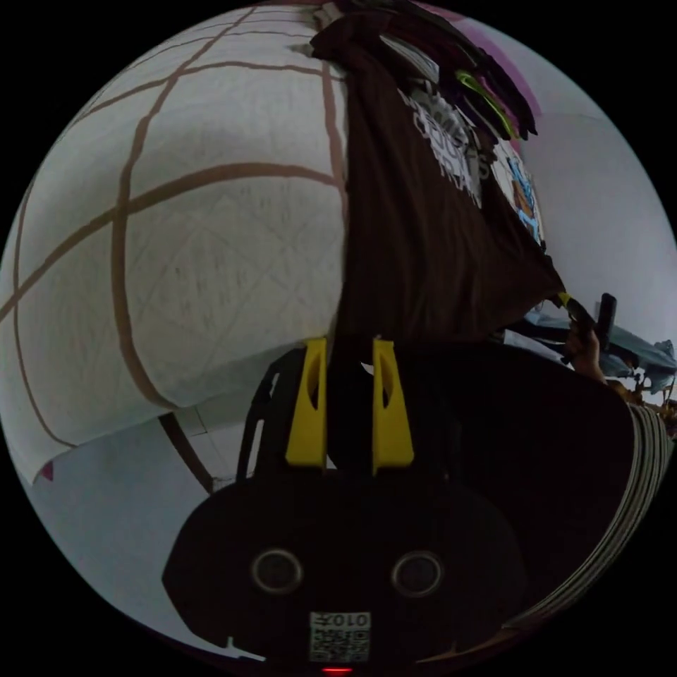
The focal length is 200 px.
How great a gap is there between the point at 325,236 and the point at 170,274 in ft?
0.39

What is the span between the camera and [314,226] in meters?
0.14

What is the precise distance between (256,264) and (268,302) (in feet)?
0.09

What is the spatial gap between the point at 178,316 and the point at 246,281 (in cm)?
5.3

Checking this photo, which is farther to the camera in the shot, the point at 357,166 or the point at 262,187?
the point at 357,166

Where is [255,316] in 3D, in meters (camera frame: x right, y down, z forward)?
(-0.062, -0.021, 0.133)

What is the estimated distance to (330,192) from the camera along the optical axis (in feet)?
0.44

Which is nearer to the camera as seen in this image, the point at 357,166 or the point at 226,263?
the point at 226,263

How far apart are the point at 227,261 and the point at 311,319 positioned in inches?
3.02

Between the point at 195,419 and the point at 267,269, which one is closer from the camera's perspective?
the point at 267,269

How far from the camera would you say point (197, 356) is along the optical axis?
0.12 metres

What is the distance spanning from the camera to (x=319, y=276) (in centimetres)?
15.2

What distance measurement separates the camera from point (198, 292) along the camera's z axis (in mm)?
107

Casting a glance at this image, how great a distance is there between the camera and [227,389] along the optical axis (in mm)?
148

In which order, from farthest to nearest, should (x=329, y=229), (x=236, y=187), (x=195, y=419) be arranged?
1. (x=195, y=419)
2. (x=329, y=229)
3. (x=236, y=187)

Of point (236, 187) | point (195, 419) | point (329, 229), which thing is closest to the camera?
point (236, 187)

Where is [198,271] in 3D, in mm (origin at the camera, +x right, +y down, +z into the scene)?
(-93, -48, 104)

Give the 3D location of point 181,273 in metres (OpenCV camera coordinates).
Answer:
(-0.103, -0.047, 0.098)

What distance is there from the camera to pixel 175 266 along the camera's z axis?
0.313 feet

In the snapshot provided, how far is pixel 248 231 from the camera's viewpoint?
11.4 cm

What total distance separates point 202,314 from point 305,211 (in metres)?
0.11

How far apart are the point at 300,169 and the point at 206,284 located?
0.366ft

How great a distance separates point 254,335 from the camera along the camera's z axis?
0.451 ft
